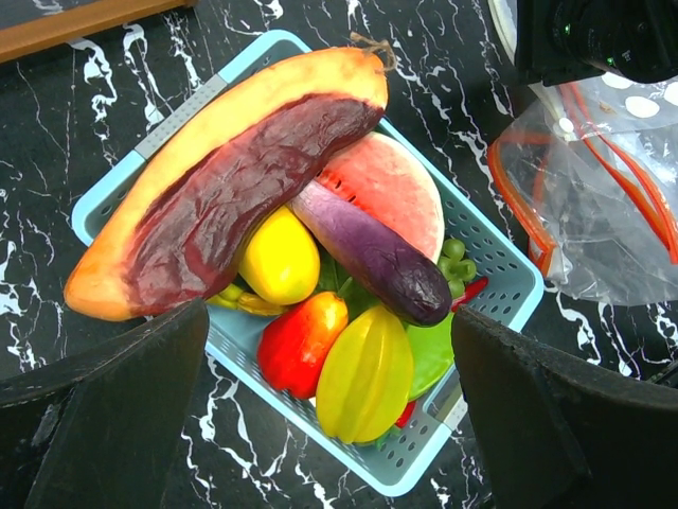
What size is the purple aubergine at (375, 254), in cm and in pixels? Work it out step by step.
Real span: about 13.0 cm
Edges: (302, 191), (446, 315)
Apparent span = sqrt((446 - 302)^2 + (315 - 191)^2) = 190 px
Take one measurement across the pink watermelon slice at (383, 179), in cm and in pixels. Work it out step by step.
Real span: about 9.1 cm
Edges: (341, 151), (443, 220)
Apparent span = sqrt((443 - 341)^2 + (220 - 151)^2) = 123 px
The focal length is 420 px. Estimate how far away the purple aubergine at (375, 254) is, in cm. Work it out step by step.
Distance = focal length * real span / apparent span = 420 * 13.0 / 190 = 28.7 cm
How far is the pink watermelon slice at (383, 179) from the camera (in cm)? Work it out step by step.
Distance = focal length * real span / apparent span = 420 * 9.1 / 123 = 31.1 cm
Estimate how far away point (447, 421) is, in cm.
30.0
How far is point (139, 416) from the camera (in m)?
0.099
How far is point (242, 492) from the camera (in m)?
0.341
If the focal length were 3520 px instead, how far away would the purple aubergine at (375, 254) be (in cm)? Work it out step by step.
Distance = focal length * real span / apparent span = 3520 * 13.0 / 190 = 240.8 cm
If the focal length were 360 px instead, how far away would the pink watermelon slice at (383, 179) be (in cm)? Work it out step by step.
Distance = focal length * real span / apparent span = 360 * 9.1 / 123 = 26.6 cm
